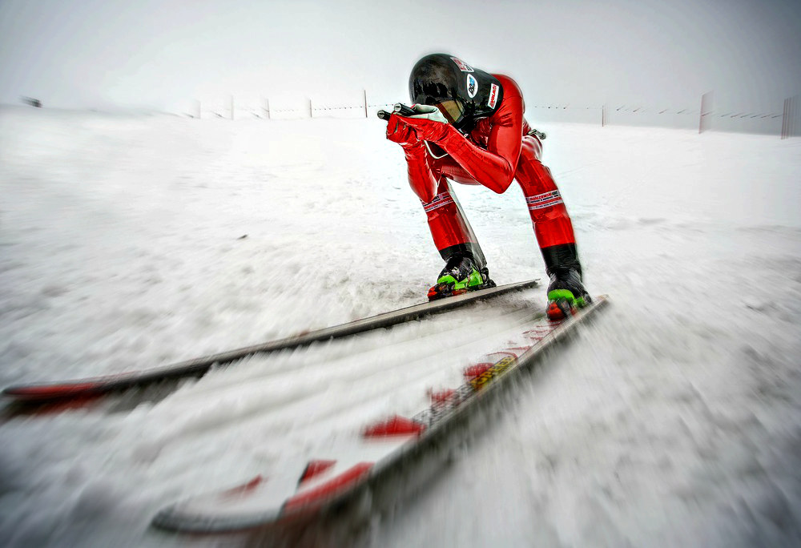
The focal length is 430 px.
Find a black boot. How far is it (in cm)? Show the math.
Location: (564, 281)
Edges: (561, 245), (566, 316)
Span in pixels = sqrt((566 - 561)**2 + (316 - 245)**2) = 71 px
Physical span ~ 30.6 cm
Depth = focal length * physical span / span in pixels = 430 * 30.6 / 71 = 185.3 cm
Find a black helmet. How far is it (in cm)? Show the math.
Location: (455, 89)
Edges: (412, 71), (498, 106)
Span in pixels = sqrt((498 - 412)**2 + (106 - 71)**2) = 93 px
Physical span ~ 40.7 cm
Depth = focal length * physical span / span in pixels = 430 * 40.7 / 93 = 188.2 cm
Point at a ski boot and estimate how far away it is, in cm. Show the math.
Location: (460, 278)
Edges: (428, 289), (488, 269)
Span in pixels = sqrt((488 - 428)**2 + (289 - 269)**2) = 63 px
Physical span ~ 30.6 cm
Depth = focal length * physical span / span in pixels = 430 * 30.6 / 63 = 208.9 cm
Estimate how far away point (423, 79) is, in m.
1.883
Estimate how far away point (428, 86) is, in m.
1.871
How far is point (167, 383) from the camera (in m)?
1.163
